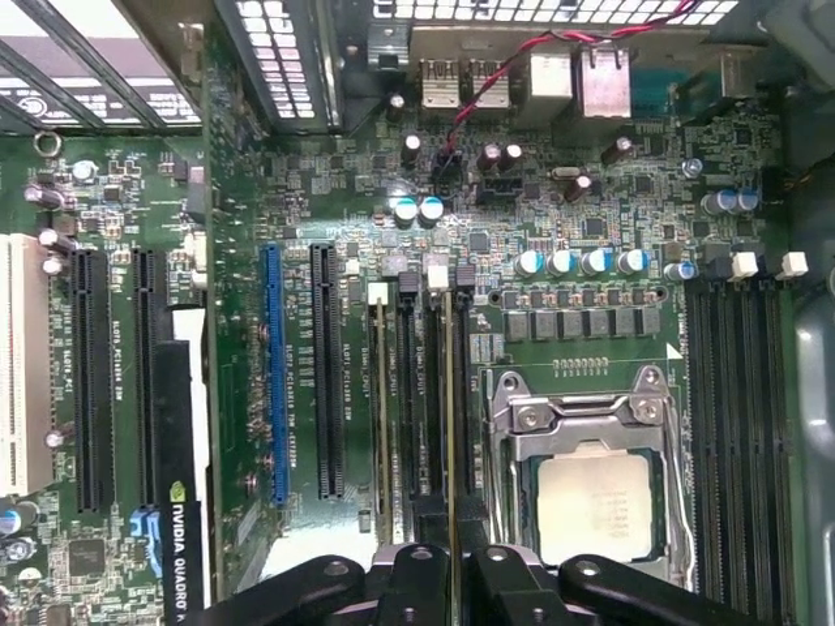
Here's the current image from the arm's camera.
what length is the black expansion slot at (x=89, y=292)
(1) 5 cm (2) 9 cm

2

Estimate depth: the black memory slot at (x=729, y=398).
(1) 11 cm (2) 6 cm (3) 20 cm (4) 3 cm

3

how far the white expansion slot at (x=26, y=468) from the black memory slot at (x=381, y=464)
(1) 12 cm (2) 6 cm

1

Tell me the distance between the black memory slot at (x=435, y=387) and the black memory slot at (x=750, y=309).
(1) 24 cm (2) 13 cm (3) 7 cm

2

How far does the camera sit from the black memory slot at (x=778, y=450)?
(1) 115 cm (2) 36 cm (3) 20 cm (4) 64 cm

3

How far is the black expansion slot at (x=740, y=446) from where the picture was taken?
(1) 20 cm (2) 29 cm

1

